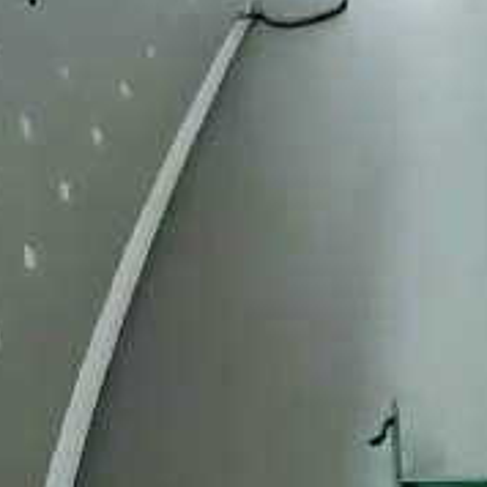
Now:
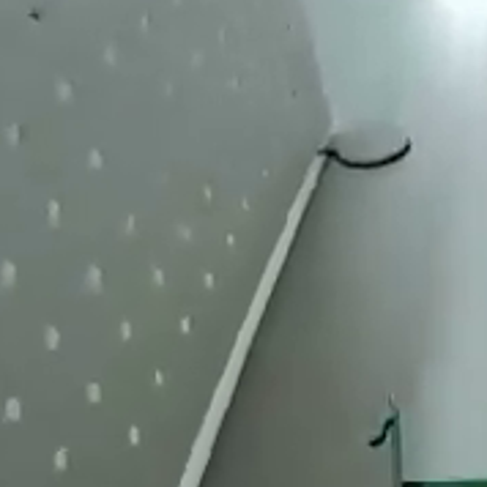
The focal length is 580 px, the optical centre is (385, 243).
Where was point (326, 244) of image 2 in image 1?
[250, 107]
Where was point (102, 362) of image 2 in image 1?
out of view
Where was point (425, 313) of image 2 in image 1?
[372, 173]
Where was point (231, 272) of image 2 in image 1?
[130, 132]
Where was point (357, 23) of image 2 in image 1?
out of view
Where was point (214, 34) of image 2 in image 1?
out of view
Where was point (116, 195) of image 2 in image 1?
out of view
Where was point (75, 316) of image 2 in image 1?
out of view
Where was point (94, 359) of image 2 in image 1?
out of view
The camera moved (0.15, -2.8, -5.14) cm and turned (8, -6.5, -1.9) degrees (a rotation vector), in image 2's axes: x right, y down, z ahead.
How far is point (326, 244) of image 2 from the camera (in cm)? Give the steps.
Same point in image 1: (250, 107)
Lens distortion: too large to triangulate
Estimated depth ≈ 32.0 cm
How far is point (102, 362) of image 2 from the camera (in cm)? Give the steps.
Same point in image 1: out of view, so can't triangulate
Estimated depth ≈ 16.7 cm
